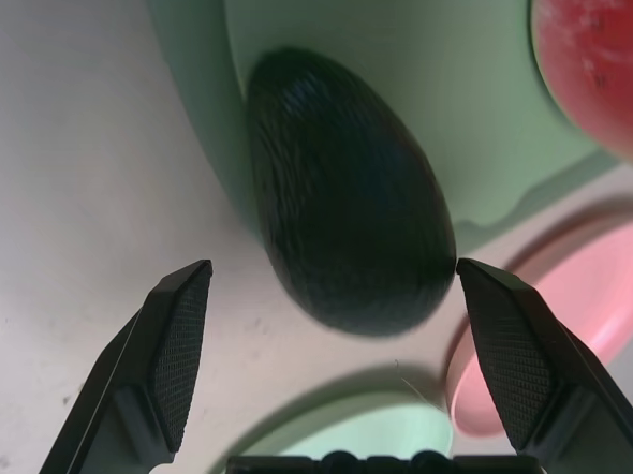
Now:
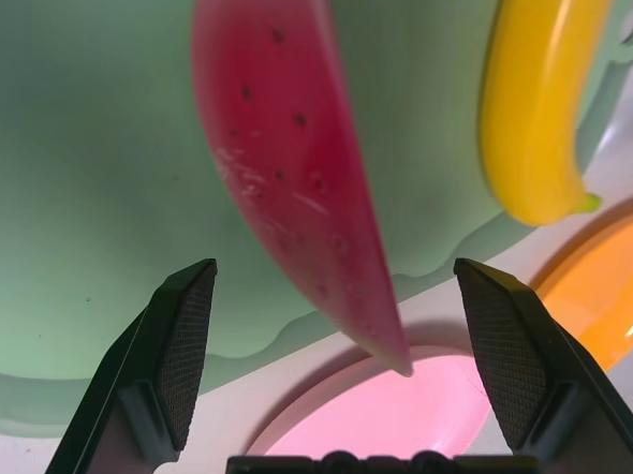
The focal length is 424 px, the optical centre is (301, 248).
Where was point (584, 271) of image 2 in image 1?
out of view
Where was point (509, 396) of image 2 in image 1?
on the gripper
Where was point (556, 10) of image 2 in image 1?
out of view
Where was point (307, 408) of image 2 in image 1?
hidden
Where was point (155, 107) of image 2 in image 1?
out of view
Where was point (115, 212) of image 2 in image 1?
[425, 86]
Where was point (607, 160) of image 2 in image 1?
out of view
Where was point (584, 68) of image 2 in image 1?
out of view
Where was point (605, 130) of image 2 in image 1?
out of view
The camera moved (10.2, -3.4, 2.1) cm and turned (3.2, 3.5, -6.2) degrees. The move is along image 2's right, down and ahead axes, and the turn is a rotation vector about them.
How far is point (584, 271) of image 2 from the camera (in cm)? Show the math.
In image 1: out of view, so can't triangulate
Estimated depth ~ 26.4 cm
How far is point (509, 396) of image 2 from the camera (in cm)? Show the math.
In image 1: it moves with the camera, so can't triangulate
Estimated depth ~ 9.3 cm
